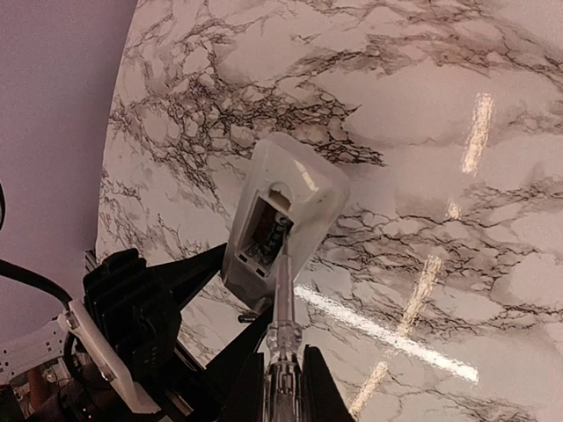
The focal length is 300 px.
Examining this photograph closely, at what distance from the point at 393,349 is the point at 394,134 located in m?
0.195

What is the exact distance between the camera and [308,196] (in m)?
0.127

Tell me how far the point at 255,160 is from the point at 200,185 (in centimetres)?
26.2

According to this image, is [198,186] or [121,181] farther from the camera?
[121,181]

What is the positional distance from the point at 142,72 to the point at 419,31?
0.446 m

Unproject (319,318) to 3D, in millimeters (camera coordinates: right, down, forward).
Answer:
(46, 112, 295)

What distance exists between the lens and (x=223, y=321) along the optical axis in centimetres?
37.8

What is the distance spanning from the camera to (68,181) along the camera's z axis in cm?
56.4

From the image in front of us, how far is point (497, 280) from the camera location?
195mm

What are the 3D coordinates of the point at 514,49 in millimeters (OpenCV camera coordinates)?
(194, -129, 168)

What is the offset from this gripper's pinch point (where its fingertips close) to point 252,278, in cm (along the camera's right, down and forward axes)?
(-1.6, -0.9, 8.9)

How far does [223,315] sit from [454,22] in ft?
1.363

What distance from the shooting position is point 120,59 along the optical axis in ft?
1.847

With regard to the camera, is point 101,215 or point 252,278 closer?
point 252,278

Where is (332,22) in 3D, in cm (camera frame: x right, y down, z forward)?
(5.8, -18.6, 26.0)

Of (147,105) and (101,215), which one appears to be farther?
(101,215)

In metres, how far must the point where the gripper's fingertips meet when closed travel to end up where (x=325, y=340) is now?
0.221

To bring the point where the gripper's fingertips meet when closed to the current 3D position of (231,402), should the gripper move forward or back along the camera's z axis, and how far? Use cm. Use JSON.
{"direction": "back", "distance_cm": 3.1}

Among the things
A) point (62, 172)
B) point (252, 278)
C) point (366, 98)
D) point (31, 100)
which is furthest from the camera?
point (62, 172)

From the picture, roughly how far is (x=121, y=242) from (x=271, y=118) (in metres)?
0.399

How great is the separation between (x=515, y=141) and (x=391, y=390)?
0.254 metres

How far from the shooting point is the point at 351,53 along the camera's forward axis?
254 millimetres

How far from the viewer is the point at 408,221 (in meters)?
0.239

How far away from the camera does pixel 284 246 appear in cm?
14.5

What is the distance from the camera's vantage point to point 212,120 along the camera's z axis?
364 millimetres

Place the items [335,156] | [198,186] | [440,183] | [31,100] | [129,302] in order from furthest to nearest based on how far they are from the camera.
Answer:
[31,100] → [198,186] → [335,156] → [440,183] → [129,302]

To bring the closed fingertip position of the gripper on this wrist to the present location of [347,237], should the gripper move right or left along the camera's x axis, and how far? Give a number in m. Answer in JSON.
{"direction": "right", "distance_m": 0.065}
